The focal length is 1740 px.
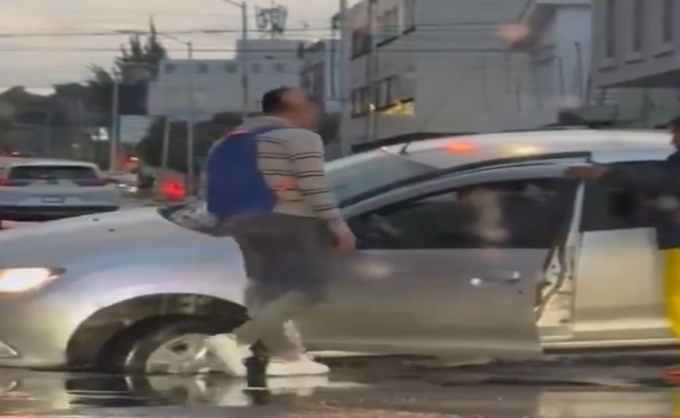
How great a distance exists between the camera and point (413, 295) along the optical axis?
8731 mm

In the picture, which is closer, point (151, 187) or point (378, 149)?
point (378, 149)

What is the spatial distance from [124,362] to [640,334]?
2.67 meters

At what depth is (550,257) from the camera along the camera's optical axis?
8818mm

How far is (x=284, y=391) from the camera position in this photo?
837 centimetres

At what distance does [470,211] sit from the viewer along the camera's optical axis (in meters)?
8.97

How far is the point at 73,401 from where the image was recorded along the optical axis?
8.04 meters

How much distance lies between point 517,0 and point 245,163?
34993mm

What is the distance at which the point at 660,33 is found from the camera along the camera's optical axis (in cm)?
2240

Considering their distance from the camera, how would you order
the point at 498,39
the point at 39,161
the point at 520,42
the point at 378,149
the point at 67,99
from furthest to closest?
the point at 67,99, the point at 498,39, the point at 520,42, the point at 39,161, the point at 378,149

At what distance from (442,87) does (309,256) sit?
1198 inches

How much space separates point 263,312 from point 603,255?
5.87ft

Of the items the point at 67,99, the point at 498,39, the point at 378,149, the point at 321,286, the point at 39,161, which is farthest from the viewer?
the point at 67,99

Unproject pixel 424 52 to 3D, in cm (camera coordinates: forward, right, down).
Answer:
(3924, 191, -352)

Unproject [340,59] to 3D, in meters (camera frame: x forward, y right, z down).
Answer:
(36.79, 0.02, -3.16)

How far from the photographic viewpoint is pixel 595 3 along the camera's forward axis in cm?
2784

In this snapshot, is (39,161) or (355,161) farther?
(39,161)

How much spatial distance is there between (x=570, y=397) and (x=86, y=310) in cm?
243

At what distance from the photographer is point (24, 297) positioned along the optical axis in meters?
8.70

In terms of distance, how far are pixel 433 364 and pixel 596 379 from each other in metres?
0.95

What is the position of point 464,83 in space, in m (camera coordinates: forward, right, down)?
(39.10, 2.80, -2.82)

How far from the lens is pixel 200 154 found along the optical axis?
3841cm

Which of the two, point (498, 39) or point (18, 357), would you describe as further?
point (498, 39)
